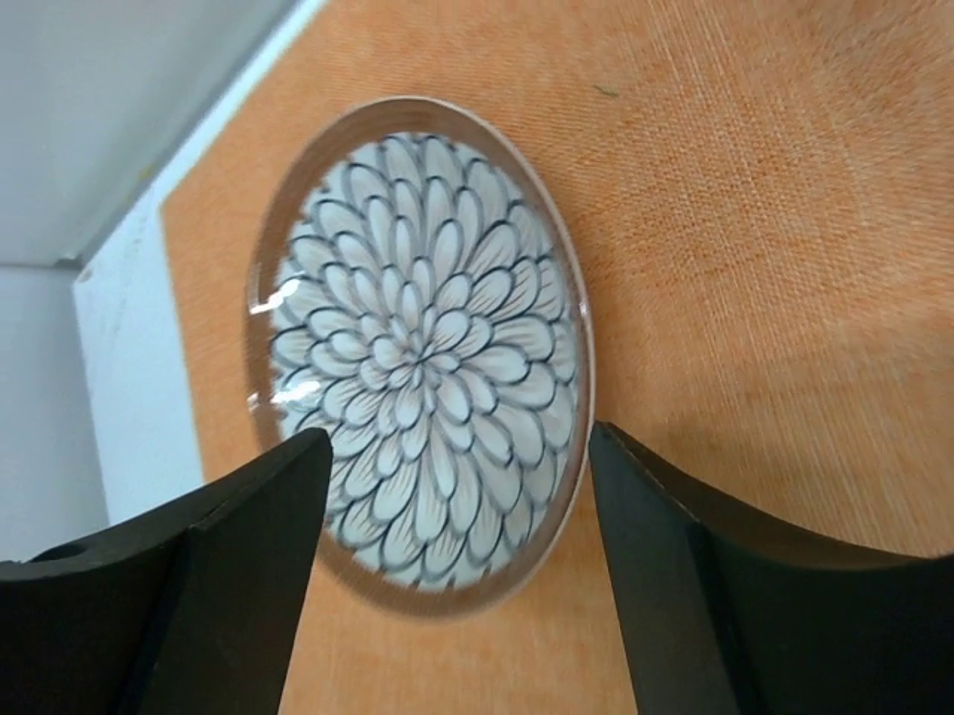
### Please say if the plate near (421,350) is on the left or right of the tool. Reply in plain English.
Left!

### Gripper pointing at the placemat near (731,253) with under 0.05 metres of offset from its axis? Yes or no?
no

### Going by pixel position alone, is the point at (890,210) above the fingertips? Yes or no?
Yes.

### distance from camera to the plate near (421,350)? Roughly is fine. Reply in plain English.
It's 0.26 metres away.

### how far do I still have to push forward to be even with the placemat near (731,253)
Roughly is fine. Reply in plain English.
0.06 metres or so.

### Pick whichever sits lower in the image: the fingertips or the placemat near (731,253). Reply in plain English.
In the image, the fingertips appear lower than the placemat near (731,253).

